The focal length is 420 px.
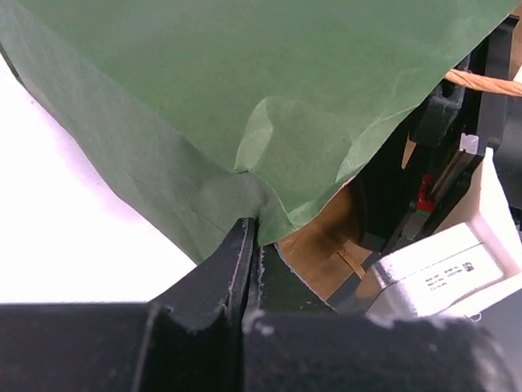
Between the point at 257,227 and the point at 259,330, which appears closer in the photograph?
the point at 259,330

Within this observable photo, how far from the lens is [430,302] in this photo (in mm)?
139

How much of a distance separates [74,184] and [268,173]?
0.839 feet

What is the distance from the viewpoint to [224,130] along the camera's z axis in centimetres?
12.8

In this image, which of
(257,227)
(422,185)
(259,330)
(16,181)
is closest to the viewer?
(259,330)

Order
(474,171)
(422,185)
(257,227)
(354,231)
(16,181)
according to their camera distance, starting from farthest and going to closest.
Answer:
(16,181)
(354,231)
(422,185)
(474,171)
(257,227)

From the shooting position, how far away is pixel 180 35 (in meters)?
0.148

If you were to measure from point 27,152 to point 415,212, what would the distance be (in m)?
0.275

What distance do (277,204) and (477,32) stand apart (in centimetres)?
9.4

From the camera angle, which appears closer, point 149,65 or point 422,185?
point 149,65

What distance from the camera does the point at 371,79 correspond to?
132 mm

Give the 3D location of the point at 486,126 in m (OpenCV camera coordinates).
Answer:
(0.090, -0.028, 0.164)

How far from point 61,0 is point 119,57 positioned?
1.76 inches

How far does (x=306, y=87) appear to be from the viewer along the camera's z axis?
13.2 cm

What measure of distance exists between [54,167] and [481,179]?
0.958 ft

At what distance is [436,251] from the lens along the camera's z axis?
0.146 meters

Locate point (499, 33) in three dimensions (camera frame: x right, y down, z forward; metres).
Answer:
(0.106, -0.072, 0.181)

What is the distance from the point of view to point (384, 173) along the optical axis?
0.751 feet

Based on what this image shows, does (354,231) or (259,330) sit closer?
(259,330)

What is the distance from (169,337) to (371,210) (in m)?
0.200

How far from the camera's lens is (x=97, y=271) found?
338 mm

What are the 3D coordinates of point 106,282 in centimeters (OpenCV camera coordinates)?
(-12.5, 7.0, 34.2)

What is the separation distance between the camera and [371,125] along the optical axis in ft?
0.408
